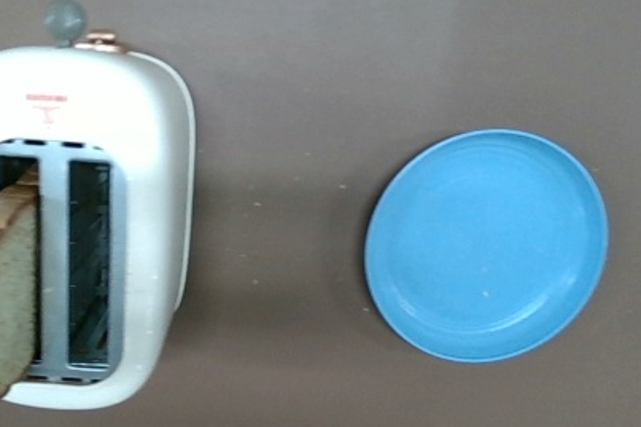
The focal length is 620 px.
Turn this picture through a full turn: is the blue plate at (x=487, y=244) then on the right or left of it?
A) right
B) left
A)
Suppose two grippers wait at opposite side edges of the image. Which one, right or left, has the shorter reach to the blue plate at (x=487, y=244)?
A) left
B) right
B)
